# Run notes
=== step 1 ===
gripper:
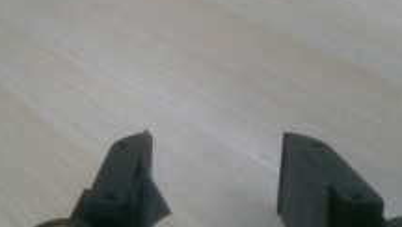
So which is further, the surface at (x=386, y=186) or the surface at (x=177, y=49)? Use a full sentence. From the camera's viewpoint, the farther of the surface at (x=386, y=186) and the surface at (x=177, y=49) is the surface at (x=177, y=49).
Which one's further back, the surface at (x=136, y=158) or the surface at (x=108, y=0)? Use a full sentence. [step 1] Seen from the camera, of the surface at (x=136, y=158) and the surface at (x=108, y=0) the further one is the surface at (x=108, y=0).
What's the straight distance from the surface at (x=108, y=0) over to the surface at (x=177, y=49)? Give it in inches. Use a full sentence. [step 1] From the surface at (x=108, y=0) to the surface at (x=177, y=49) it is 1.7 in.
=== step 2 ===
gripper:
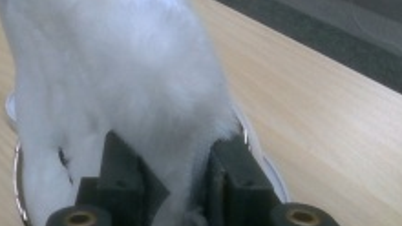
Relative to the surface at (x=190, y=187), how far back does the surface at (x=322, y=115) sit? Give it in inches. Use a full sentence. The range offset of the surface at (x=322, y=115) beyond the surface at (x=190, y=187) is 10.5 in.
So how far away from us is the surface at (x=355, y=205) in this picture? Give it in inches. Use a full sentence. The z-distance from the camera to the surface at (x=355, y=205) is 11.9 in.
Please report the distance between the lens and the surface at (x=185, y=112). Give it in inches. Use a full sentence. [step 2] From the look of it, the surface at (x=185, y=112) is 3.5 in from the camera.
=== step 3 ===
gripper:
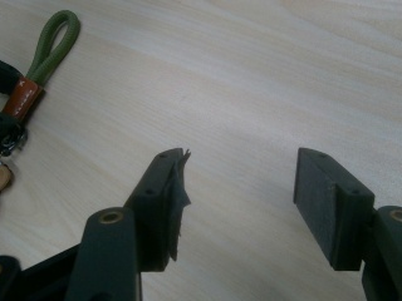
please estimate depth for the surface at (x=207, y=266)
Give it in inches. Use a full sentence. The camera is separated from the surface at (x=207, y=266) by 5.3 in.
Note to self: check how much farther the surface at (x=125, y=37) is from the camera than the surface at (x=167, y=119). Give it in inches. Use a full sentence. Relative to the camera, the surface at (x=125, y=37) is deeper than the surface at (x=167, y=119) by 1.2 in.
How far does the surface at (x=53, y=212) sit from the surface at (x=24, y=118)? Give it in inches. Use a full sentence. The direct distance between the surface at (x=24, y=118) and the surface at (x=53, y=212) works out to 3.2 in.
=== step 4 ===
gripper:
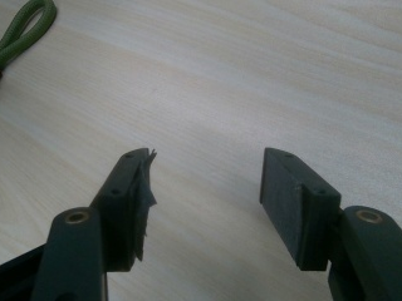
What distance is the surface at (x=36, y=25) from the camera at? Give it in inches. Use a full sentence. The camera is separated from the surface at (x=36, y=25) by 7.5 in.
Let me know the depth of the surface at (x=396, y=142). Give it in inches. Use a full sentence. The surface at (x=396, y=142) has a depth from the camera of 4.9 in.
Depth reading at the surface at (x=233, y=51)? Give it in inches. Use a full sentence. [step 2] Seen from the camera, the surface at (x=233, y=51) lies at a depth of 16.0 in.
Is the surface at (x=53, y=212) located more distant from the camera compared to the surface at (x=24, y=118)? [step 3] nope
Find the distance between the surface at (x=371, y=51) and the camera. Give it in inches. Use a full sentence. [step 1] In camera coordinates, the surface at (x=371, y=51) has a depth of 5.9 in.
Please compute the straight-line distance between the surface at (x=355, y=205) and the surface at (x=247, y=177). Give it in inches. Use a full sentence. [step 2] The Euclidean distance from the surface at (x=355, y=205) to the surface at (x=247, y=177) measures 9.7 in.
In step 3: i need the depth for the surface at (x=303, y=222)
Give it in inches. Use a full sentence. Measured from the camera, the surface at (x=303, y=222) is 5.0 in away.
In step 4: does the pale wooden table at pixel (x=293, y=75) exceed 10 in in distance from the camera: nope
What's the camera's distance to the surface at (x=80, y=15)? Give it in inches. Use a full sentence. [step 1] The camera sees the surface at (x=80, y=15) at a depth of 7.0 in.
